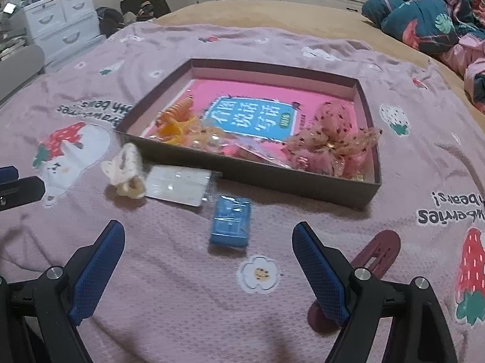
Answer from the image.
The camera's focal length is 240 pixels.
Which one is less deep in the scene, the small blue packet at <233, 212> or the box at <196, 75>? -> The small blue packet.
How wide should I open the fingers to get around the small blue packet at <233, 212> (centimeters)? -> 2.9 cm.
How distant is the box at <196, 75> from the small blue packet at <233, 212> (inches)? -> 12.3 in.
